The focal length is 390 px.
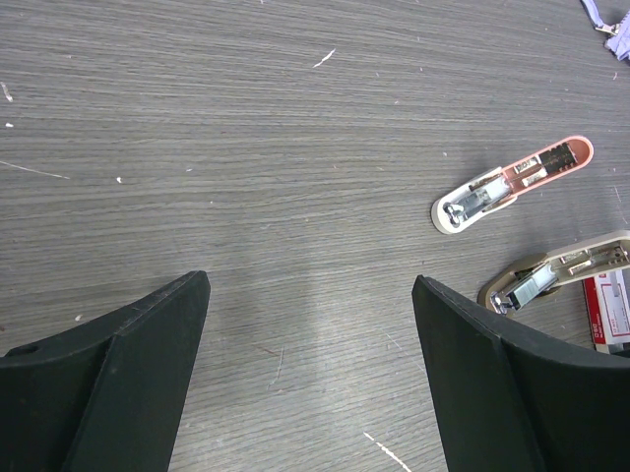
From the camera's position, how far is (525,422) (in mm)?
72

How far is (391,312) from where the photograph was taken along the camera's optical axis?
0.250 metres

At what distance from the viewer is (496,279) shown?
282mm

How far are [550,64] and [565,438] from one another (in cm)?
40.9

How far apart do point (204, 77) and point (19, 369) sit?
214mm

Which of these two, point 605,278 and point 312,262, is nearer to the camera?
point 312,262

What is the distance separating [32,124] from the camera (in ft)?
0.634

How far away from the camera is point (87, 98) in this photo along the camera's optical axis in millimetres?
205

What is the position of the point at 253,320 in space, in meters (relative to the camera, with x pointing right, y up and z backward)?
(-0.035, -0.046, -0.216)

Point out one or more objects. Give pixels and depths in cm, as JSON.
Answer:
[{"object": "pink-and-white stapler", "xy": [512, 184], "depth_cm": 28.2}, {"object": "beige stapler", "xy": [561, 275], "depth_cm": 28.0}]

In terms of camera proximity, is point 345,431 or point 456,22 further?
point 456,22

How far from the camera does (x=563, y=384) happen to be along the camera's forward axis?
0.199 feet

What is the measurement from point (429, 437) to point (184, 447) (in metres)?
0.149

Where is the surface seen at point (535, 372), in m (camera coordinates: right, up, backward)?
(0.039, -0.024, -0.068)

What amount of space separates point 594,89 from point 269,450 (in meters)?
0.444

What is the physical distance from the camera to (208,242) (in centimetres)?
21.5

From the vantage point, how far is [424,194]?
10.99 inches

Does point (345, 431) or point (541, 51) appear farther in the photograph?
point (541, 51)
